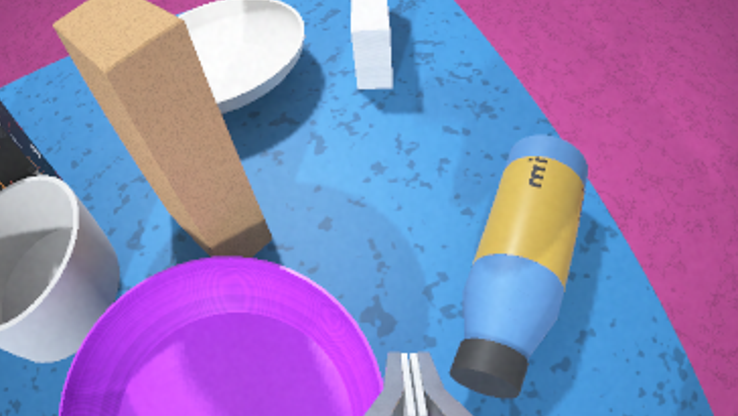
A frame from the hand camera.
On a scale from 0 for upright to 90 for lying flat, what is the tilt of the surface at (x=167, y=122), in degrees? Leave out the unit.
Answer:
0
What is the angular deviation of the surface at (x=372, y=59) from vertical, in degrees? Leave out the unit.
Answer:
0
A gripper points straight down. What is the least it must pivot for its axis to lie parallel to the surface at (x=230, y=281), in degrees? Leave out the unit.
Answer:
26
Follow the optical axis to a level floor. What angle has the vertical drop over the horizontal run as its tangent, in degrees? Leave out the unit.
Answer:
55
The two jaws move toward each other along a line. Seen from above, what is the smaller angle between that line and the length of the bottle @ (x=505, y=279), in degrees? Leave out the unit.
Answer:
67
